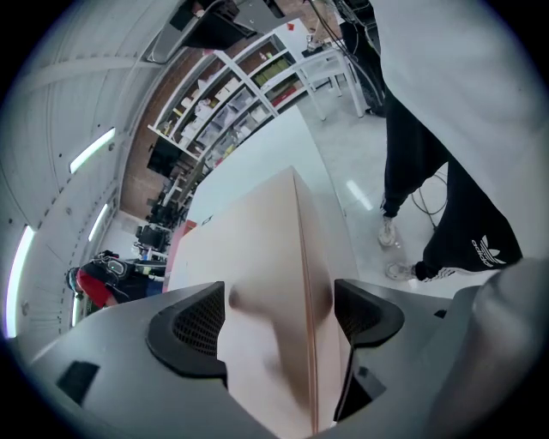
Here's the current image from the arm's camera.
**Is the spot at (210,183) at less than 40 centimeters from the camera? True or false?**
False.

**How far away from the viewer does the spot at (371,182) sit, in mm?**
855 millimeters.

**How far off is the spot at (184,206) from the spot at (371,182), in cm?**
527.2 centimeters.

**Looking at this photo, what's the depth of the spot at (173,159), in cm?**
285.8 centimeters.

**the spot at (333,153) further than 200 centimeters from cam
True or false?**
False.

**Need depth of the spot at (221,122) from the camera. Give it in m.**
2.172 meters.

